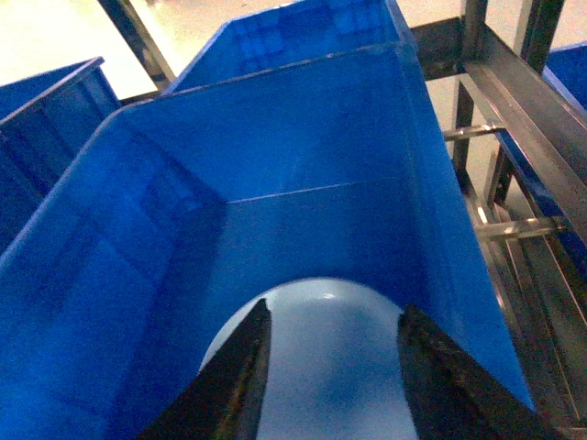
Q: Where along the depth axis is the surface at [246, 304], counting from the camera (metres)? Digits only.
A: 0.374
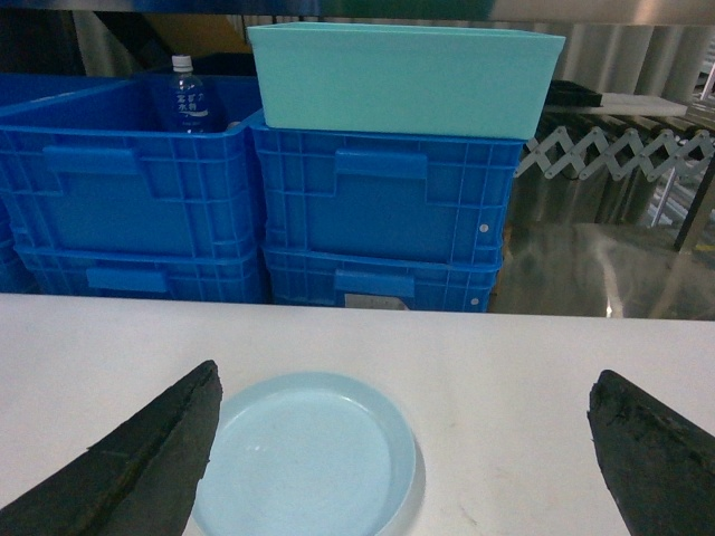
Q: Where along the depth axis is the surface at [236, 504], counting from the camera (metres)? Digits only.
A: 0.334
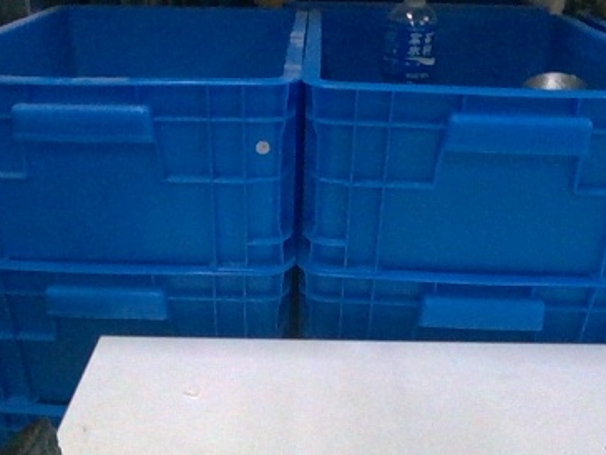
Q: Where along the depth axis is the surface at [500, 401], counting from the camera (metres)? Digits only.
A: 0.498
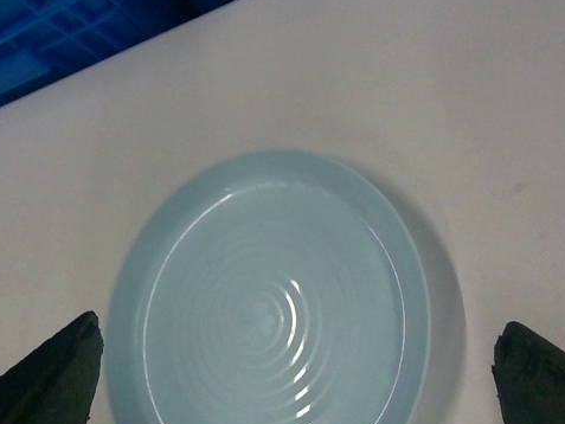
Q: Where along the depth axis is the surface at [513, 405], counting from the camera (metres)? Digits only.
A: 0.094
